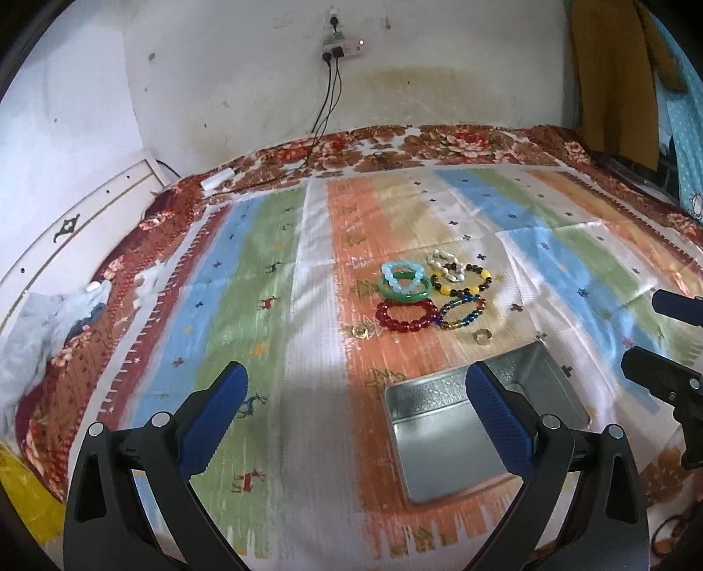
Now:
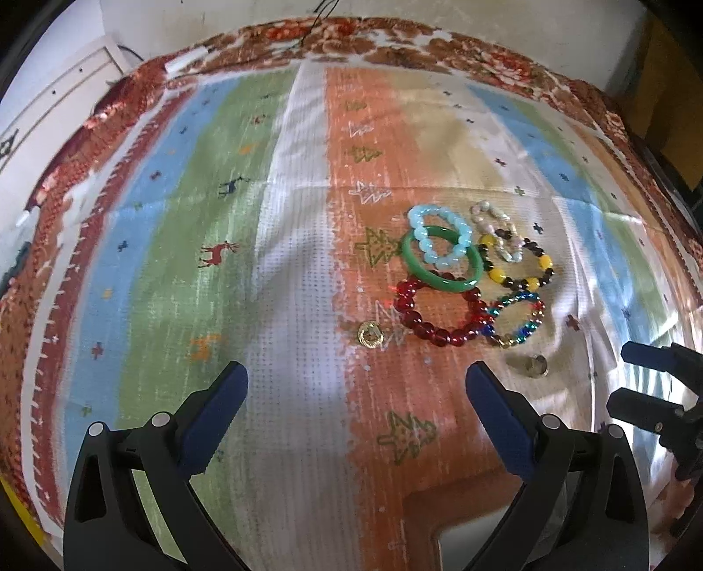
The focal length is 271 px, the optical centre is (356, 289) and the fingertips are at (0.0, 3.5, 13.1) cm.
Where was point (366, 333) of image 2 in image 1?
[357, 330]
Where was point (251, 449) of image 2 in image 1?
[285, 394]
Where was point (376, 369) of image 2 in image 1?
[364, 348]
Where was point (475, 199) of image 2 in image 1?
[430, 251]
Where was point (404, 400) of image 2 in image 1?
[382, 363]
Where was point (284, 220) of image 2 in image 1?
[307, 282]
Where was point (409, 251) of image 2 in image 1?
[383, 287]
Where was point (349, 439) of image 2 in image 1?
[347, 383]
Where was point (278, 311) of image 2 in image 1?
[305, 324]
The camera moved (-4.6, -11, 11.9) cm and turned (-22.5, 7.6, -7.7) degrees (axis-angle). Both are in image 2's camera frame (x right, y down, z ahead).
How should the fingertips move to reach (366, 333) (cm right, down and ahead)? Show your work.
In image 1: (357, 330)
Lens distortion: small
With the camera's turn undone = (357, 330) rotated by (22.5, -7.6, 7.7) degrees = (322, 219)
Shift in y = 219 - 333 = -114 px
Pixels from centre = 219 - 289 = -70 px
Depth = (focal length · move down - pixels from centre · move ahead) / shift = (271 · (-11) - (-70) · 11.9) / (-114) = (-2981 - (-833)) / (-114) = -2148 / (-114) = 18.8 cm
Right of the camera = (x - centre x) · depth / focal length = (366 - 356) · 18.8 / 271 = 0.7 cm
Down from the camera = (y - centre y) · depth / focal length = (333 - 289) · 18.8 / 271 = 3.1 cm
Offset = (right, down, depth) - fingertips = (0.7, 3.1, 18.8) - (0.0, 3.5, 13.1) = (0.7, -0.4, 5.7) cm
Between the fingers? no
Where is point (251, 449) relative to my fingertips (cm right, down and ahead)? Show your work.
In image 1: (285, 394)
Lens distortion: too large to triangulate
Depth ≈ 14.2 cm
Right of the camera ≈ -6.8 cm
Down from the camera ≈ 10.3 cm
Offset = (right, down, depth) - fingertips = (-6.8, 10.3, 14.2) - (0.0, 3.5, 13.1) = (-6.8, 6.8, 1.1) cm
Between the fingers? no
